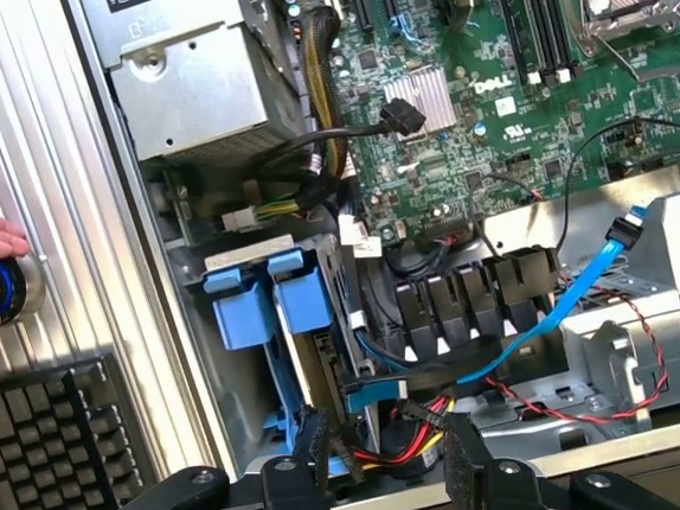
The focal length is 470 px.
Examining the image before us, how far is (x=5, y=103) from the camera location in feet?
1.27

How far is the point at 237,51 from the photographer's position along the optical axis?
204 millimetres

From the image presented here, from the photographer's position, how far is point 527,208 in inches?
14.32

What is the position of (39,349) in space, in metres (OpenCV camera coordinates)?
(-0.264, 0.083, 0.410)

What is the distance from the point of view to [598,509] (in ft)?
0.31

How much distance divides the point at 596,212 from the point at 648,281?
0.268 feet

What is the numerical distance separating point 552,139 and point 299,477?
0.32m

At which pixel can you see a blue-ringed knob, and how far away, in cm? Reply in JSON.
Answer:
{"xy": [7, 289], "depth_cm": 37.4}

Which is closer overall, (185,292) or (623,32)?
(185,292)

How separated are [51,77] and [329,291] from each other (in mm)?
326

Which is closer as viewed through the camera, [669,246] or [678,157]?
[669,246]

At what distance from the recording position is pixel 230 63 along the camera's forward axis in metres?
0.20

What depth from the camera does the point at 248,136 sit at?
0.740 feet

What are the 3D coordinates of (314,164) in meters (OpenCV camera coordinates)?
(-0.019, -0.069, 0.356)

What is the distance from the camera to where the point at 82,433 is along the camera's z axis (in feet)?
1.25

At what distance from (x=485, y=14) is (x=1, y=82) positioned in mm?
391

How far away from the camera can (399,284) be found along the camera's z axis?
305 millimetres

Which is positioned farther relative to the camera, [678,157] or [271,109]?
[678,157]
